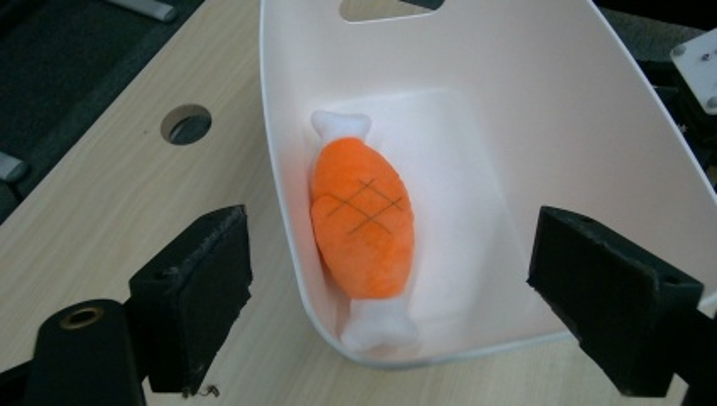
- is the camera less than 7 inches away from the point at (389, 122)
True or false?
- false
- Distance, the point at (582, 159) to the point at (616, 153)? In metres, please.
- Somewhere around 0.026 metres.
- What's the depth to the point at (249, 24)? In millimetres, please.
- Close to 404 millimetres.
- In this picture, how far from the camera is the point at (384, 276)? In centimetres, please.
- Approximately 24.3 centimetres.
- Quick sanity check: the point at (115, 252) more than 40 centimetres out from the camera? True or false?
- false
